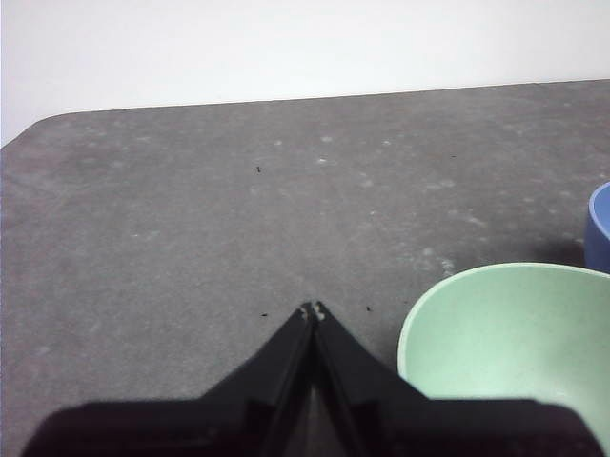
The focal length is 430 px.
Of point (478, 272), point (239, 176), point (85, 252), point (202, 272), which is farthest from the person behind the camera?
point (239, 176)

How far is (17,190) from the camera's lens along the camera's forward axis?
1.614 feet

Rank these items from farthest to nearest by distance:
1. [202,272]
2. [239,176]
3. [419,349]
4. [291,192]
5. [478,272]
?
1. [239,176]
2. [291,192]
3. [202,272]
4. [478,272]
5. [419,349]

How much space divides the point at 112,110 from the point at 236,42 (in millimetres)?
244

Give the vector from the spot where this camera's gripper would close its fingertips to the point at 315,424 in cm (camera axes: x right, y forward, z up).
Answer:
(0.2, 10.5, -8.0)

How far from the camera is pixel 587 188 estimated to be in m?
0.454

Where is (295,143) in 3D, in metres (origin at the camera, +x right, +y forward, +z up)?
(-0.022, 0.591, 0.118)

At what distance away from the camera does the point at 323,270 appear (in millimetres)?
350

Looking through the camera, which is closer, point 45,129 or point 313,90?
point 45,129

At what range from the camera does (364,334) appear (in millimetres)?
290

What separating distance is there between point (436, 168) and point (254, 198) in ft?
0.709

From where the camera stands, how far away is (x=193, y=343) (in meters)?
0.289

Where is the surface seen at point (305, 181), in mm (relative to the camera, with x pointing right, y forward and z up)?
(-8, 491, 54)

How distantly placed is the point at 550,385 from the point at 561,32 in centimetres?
76.4

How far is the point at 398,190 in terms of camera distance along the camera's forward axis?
0.464m

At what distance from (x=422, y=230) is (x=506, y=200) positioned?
0.354ft

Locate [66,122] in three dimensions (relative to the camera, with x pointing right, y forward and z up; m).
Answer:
(-0.395, 0.699, 0.172)

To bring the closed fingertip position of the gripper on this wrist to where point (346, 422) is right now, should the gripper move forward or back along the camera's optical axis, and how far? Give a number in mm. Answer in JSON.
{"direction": "back", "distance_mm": 56}

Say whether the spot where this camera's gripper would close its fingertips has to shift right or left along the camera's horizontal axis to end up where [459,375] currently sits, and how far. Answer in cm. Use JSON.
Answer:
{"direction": "right", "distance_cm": 7.7}

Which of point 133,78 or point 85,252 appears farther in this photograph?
point 133,78

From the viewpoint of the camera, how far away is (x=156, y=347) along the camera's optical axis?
0.287 meters

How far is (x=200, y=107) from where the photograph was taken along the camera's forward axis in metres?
0.747

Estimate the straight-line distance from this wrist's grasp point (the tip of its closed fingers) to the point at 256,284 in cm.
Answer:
21.1

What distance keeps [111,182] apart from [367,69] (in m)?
0.478

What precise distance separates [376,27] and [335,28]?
0.068 meters

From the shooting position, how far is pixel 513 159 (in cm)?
52.2

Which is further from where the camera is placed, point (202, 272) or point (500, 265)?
point (202, 272)
